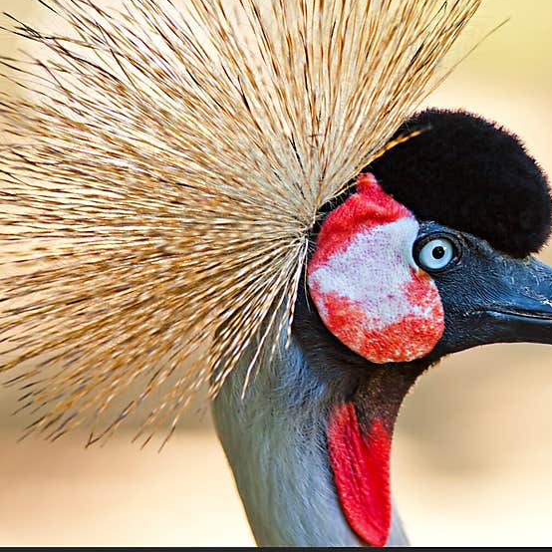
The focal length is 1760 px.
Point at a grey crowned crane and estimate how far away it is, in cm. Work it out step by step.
Pixel: (401, 325)
Edge pixels: (249, 516), (532, 161)
Size in pixels = sqrt((532 - 249)^2 + (516 - 161)^2) = 454 px
True size: about 15.5 cm
Distance = focal length * true size / size in pixels = 1760 * 15.5 / 454 = 60.1 cm
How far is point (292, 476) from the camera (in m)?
0.60
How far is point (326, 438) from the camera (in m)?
0.61
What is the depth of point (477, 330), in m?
0.61
